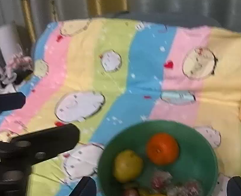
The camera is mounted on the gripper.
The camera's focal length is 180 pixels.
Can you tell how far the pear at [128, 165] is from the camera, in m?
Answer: Approx. 0.324 meters.
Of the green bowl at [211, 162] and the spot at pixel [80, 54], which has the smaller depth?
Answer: The green bowl at [211, 162].
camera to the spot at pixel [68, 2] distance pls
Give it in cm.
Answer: Approx. 98.4 centimeters.
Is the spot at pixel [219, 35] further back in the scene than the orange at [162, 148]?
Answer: Yep.
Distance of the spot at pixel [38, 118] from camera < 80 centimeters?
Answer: Yep.
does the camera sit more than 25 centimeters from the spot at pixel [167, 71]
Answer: Yep.
